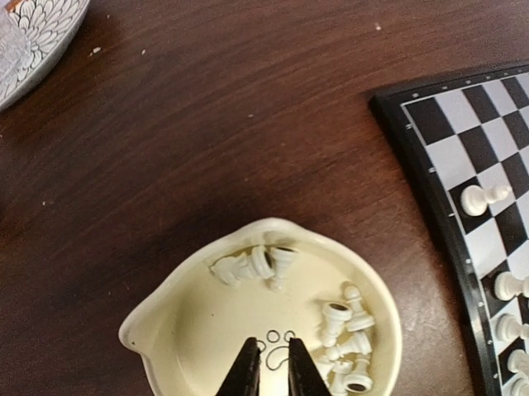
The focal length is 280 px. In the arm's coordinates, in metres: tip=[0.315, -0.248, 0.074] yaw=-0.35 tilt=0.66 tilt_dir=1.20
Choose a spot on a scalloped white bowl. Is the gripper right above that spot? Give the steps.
Scalloped white bowl: at (188, 330)
Spot straight below the gripper: (273, 324)
Offset right in the picture: about -0.048 m
Offset up in the picture: about -0.006 m
Picture right, in the arm's axes = (cos(yaw), sin(yaw)) = (cos(-0.35), sin(-0.35)) = (0.939, -0.343)
Picture up, in the arm's axes = (-sin(yaw), cos(yaw)) = (0.343, 0.939)
Move = offset right * picture right + offset up * picture up = -0.048 * (0.939, -0.343) + (-0.006) * (0.343, 0.939) = (-0.047, 0.011) m
Goal = tip + move = (0.315, -0.248) + (-0.047, 0.011) = (0.268, -0.237) m
Distance to move = sqrt((-0.047)^2 + 0.011^2) = 0.048 m
Lined up (within 0.02 m)? 0.048 >= 0.02, so no
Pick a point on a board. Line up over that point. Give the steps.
Board: at (456, 128)
Spot straight below the gripper: (273, 324)
Offset right in the picture: about 0.129 m
Offset up in the picture: about 0.123 m
Picture right, in the arm's axes = (cos(yaw), sin(yaw)) = (cos(-0.35), sin(-0.35)) = (0.939, -0.343)
Picture up, in the arm's axes = (-sin(yaw), cos(yaw)) = (0.343, 0.939)
Move = offset right * picture right + offset up * picture up = 0.129 * (0.939, -0.343) + 0.123 * (0.343, 0.939) = (0.163, 0.071) m
Goal = tip + move = (0.315, -0.248) + (0.163, 0.071) = (0.478, -0.177) m
Distance to move = sqrt(0.163^2 + 0.071^2) = 0.178 m
Lined up before the move (within 0.02 m)? 0.178 >= 0.02, so no
